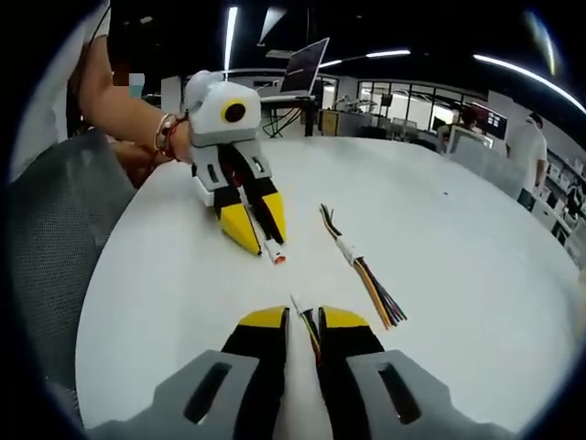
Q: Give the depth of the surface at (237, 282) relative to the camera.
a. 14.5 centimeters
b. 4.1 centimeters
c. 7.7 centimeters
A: a.
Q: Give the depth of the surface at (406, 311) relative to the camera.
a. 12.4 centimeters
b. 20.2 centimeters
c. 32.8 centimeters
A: a.
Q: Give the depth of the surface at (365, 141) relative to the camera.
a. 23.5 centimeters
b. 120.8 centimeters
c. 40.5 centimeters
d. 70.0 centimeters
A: d.
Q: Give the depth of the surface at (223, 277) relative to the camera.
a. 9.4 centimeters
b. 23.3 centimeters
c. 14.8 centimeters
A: c.
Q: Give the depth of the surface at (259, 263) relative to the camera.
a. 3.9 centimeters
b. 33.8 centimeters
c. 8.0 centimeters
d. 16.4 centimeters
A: d.
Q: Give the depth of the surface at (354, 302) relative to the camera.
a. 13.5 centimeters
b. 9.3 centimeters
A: a.
